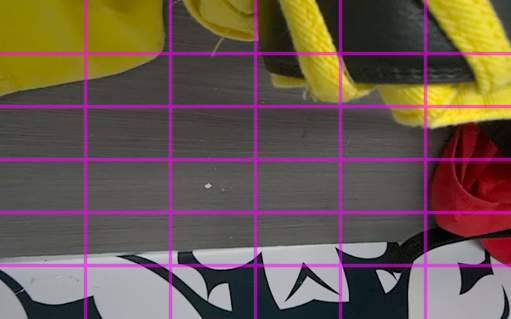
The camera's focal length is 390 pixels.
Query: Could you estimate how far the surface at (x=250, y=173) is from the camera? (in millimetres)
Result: Roughly 484 millimeters
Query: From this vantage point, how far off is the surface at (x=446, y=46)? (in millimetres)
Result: Roughly 78 millimeters
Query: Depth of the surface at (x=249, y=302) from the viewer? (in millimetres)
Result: Roughly 529 millimeters
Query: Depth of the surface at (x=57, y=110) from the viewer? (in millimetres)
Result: Roughly 375 millimeters
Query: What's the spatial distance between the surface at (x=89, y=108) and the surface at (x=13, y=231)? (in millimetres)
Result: Roughly 175 millimeters
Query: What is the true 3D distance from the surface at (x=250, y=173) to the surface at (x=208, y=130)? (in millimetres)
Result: Roughly 84 millimeters
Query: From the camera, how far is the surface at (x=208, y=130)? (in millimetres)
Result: Roughly 428 millimeters
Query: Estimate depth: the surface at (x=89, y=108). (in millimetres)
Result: Roughly 381 millimeters
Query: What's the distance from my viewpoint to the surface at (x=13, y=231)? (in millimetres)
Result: Roughly 457 millimeters
